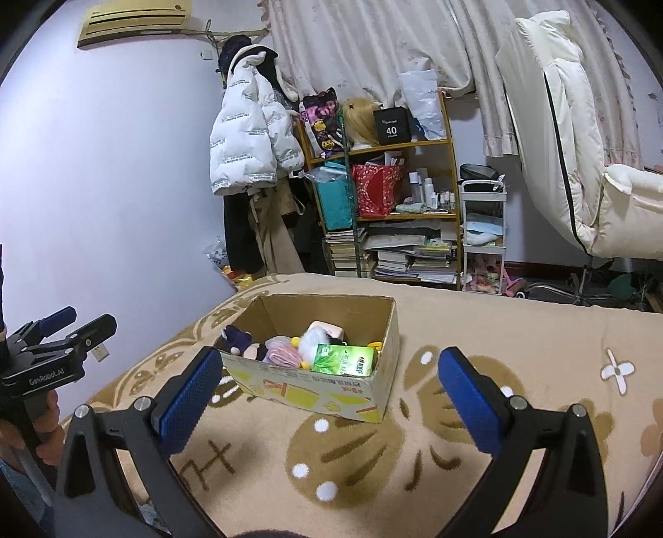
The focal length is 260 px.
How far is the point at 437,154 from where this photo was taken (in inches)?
44.33

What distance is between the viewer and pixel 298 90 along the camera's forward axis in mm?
1178

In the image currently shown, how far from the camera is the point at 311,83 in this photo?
3.760 feet

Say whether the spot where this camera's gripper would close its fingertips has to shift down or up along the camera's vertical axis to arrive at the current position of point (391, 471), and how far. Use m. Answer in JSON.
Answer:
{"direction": "down", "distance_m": 0.199}

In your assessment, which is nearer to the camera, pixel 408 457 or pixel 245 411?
pixel 408 457

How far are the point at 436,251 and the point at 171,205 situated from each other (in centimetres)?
139.9

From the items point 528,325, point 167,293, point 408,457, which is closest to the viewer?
point 408,457

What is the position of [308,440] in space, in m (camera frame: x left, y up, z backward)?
(0.030, -0.229, -0.297)

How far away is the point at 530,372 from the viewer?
281mm

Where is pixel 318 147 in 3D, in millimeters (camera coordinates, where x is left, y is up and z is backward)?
(61, 615, -1129)

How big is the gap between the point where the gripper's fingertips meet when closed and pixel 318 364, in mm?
186

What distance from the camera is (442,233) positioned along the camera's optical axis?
112.8 cm

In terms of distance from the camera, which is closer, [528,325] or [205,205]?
[528,325]

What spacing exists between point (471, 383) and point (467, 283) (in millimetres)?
1200

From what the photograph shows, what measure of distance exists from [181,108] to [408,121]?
1.28 meters

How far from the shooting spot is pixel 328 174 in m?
1.14

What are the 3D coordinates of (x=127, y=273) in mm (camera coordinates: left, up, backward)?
(1039, 7, -1006)

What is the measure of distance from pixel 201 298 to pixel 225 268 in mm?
244

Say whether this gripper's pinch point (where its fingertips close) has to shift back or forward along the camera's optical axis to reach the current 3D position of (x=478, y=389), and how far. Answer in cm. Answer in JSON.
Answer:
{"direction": "back", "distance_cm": 5.7}

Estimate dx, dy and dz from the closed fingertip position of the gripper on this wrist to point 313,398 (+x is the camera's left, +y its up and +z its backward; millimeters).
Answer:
(24, -128, -182)

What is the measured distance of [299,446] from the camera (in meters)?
0.29

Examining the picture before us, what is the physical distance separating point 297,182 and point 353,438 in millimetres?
1329

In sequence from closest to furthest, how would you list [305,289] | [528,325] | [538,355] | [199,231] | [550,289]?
[538,355]
[528,325]
[305,289]
[550,289]
[199,231]

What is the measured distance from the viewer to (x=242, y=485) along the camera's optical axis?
237mm

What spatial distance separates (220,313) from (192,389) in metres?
0.66

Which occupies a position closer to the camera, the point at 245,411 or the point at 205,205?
the point at 245,411

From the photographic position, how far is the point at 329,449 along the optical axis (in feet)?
0.92
